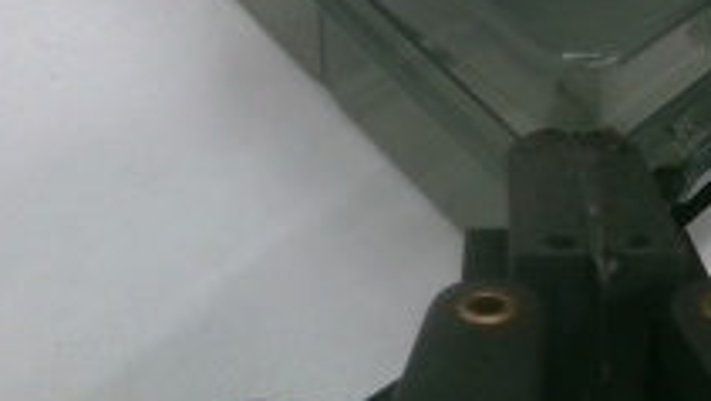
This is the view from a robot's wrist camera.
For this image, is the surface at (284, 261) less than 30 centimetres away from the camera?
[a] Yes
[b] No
[a]
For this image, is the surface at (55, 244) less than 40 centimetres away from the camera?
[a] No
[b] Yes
[b]
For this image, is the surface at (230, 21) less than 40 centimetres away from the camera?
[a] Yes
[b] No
[a]
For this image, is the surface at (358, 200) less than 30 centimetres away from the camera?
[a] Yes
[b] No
[a]
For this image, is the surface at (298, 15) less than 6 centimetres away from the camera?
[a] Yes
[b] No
[b]
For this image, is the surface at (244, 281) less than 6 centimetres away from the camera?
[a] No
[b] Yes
[a]
